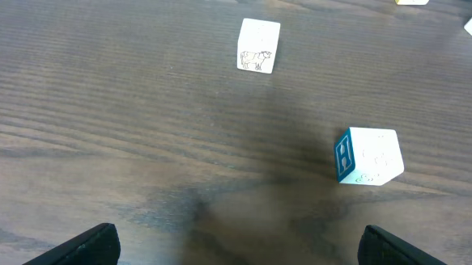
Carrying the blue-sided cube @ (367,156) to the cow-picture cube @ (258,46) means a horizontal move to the left in the frame.
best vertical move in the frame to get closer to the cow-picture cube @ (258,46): up
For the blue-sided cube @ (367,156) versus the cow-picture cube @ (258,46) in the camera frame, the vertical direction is down.
